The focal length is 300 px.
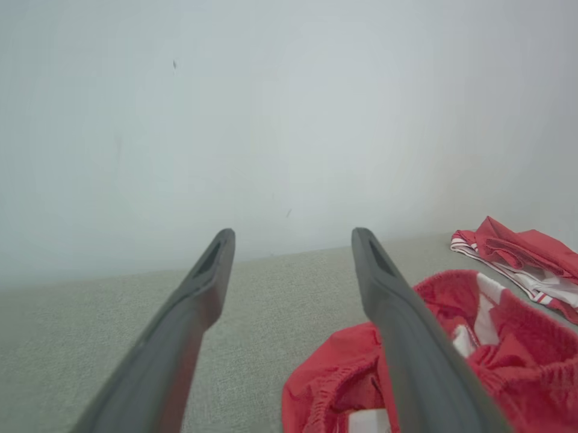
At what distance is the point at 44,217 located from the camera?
44.1cm

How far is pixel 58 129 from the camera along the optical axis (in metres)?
0.407

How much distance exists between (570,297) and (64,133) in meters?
0.723

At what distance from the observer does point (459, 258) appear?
1.529 ft

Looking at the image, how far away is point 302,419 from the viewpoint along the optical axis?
0.640ft

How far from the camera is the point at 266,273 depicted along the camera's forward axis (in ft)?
1.267

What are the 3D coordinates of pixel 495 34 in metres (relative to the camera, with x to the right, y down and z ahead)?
(0.421, -0.373, 0.580)

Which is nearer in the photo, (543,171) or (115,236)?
(115,236)

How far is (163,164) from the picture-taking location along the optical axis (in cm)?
47.6

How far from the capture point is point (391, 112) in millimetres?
583

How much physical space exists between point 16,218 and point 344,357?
51.6 centimetres

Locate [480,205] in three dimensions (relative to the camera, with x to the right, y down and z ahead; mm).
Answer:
(523, -31, 777)

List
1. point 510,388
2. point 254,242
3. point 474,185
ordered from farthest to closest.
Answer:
point 474,185 → point 254,242 → point 510,388

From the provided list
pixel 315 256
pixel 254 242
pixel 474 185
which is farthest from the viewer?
pixel 474 185

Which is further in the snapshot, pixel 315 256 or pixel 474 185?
pixel 474 185

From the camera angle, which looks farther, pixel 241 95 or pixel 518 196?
pixel 518 196

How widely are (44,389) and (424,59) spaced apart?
721 millimetres

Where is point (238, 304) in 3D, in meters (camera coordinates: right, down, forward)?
(-0.056, 0.098, 0.320)

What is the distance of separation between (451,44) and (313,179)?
0.376 m

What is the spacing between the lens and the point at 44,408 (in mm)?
196

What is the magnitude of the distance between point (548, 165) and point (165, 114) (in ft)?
3.247

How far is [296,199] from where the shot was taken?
586mm

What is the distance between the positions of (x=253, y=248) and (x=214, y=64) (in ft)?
1.094
